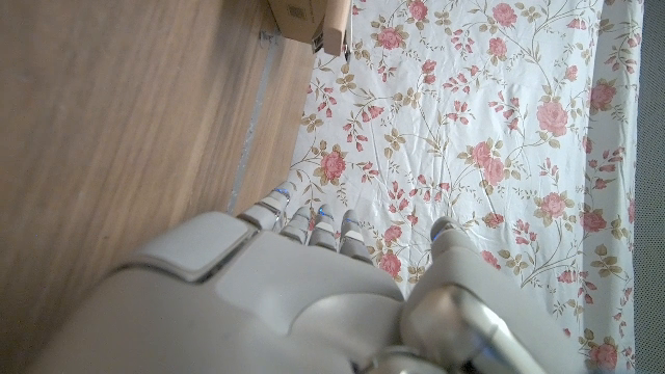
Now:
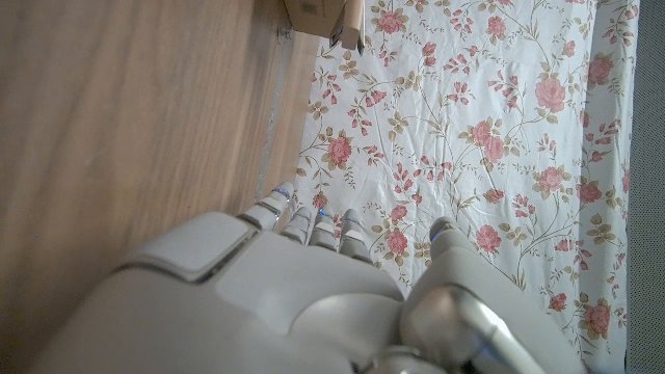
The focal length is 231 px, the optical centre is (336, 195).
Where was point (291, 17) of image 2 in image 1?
[278, 21]
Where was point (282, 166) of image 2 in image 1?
[265, 181]
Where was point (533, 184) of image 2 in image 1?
[535, 210]
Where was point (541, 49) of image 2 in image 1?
[543, 72]
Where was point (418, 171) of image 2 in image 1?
[414, 191]
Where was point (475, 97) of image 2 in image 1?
[475, 117]
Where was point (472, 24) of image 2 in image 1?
[473, 44]
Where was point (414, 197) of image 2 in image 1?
[409, 218]
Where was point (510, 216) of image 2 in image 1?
[511, 243]
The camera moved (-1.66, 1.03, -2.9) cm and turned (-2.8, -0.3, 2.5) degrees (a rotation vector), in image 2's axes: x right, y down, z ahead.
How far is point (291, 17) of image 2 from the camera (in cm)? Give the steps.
Match in image 1: (278, 21)
Lens distortion: small, but non-square pixels can throw off triangulation
Estimated depth: about 27.3 cm
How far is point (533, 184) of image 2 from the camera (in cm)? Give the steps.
Match in image 1: (535, 210)
Lens distortion: small
Without the rotation = (535, 210) rotated by (2.8, 0.3, -2.5) degrees = (537, 190)
Parallax in y = 190 - 184 = 6 px, too small to triangulate
Estimated depth: about 57.7 cm
